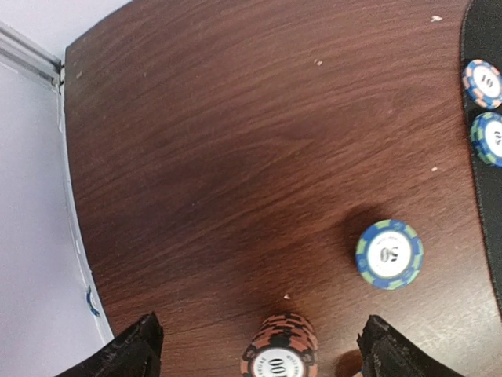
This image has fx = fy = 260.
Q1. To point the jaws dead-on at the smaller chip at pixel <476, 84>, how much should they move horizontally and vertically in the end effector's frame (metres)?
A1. Right by 0.16 metres, up by 0.11 metres.

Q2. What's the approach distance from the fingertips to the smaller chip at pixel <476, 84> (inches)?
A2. 4 inches.

